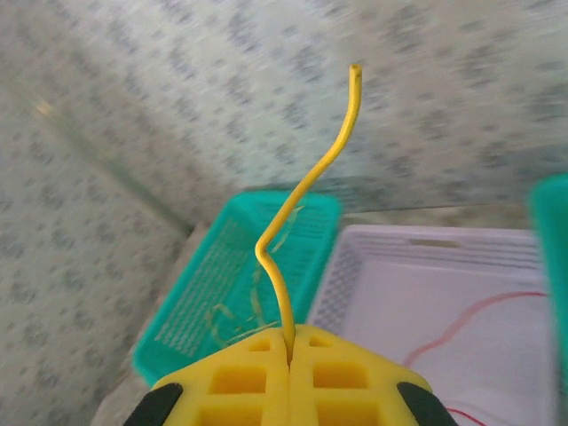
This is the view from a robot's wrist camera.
**Question:** The spot at (x=403, y=353) vs the spot at (x=224, y=182), which is nearer the lens? Use a full sentence.
**Answer:** Of the spot at (x=403, y=353) and the spot at (x=224, y=182), the camera is closer to the spot at (x=403, y=353).

**Question:** How far into the scene is the spot at (x=97, y=92), counting from the camera? Use a full sentence.
**Answer:** The estimated depth of the spot at (x=97, y=92) from the camera is 592 mm.

**Question:** Can you tell if the spot at (x=504, y=232) is more than 200 mm away from the camera? (Y/N)
**Answer:** Y

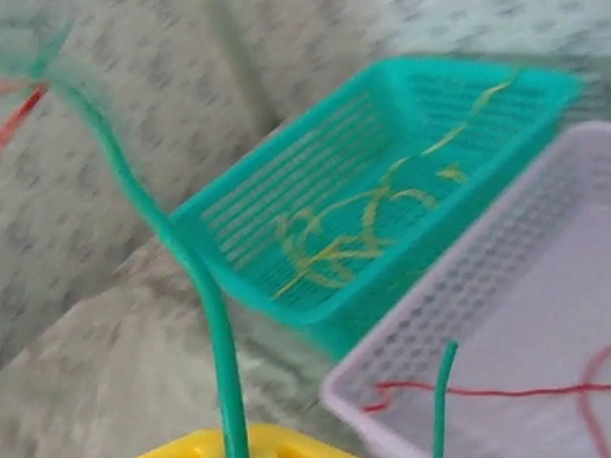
**Question:** The spot at (x=134, y=299) vs the spot at (x=527, y=426), which is nearer the lens? Use a full sentence.
**Answer:** Of the spot at (x=134, y=299) and the spot at (x=527, y=426), the camera is closer to the spot at (x=527, y=426).

**Question:** How far into the scene is the spot at (x=136, y=41), counting from the camera? Use a full sentence.
**Answer:** The estimated depth of the spot at (x=136, y=41) from the camera is 841 mm.

**Question:** Can you tell if the spot at (x=349, y=33) is more than 500 mm away from the camera? (Y/N)
**Answer:** Y

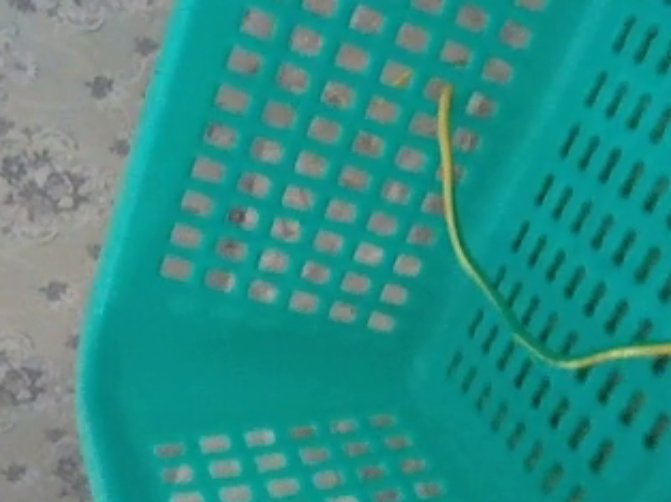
**Question:** The spot at (x=16, y=280) vs the spot at (x=396, y=11), which is nearer the lens? Use a full sentence.
**Answer:** Of the spot at (x=16, y=280) and the spot at (x=396, y=11), the camera is closer to the spot at (x=396, y=11).

**Question:** How far into the scene is the spot at (x=637, y=272), counting from the camera? Use a full sentence.
**Answer:** The estimated depth of the spot at (x=637, y=272) from the camera is 210 mm.

**Question:** Can you tell if the spot at (x=308, y=330) is more than 300 mm away from the camera? (Y/N)
**Answer:** N

